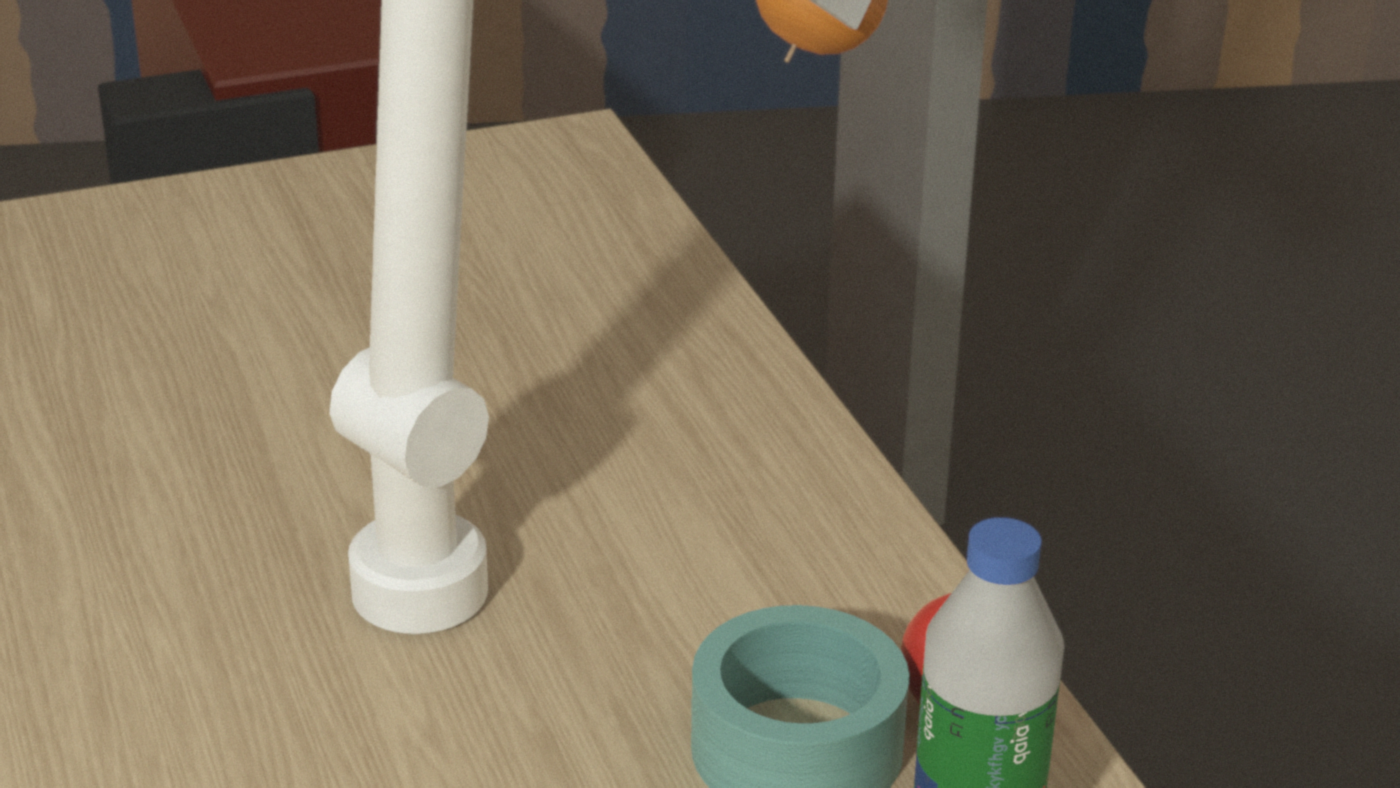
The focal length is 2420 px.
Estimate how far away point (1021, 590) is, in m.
1.01
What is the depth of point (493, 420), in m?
1.41
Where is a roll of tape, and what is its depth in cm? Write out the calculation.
Location: (800, 670)
Edge pixels: (692, 696), (906, 696)
Span in the image = 906 - 692 = 214 px
Physical span ≈ 10.0 cm
Distance = focal length × physical span / span in the image = 2420 × 10.0 / 214 = 113.1 cm
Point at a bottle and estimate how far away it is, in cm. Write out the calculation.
Location: (991, 670)
Edge pixels: (925, 650), (1061, 661)
Span in the image = √((1061 - 925)² + (661 - 650)²) = 136 px
Physical span ≈ 5.8 cm
Distance = focal length × physical span / span in the image = 2420 × 5.8 / 136 = 103.2 cm
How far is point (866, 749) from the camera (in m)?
1.11
